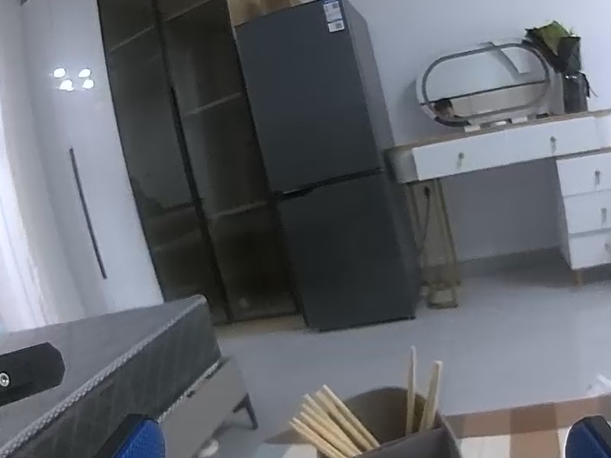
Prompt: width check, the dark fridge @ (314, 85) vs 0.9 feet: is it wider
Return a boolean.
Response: true

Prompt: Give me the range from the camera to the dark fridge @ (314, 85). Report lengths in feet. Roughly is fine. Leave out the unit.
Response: 6

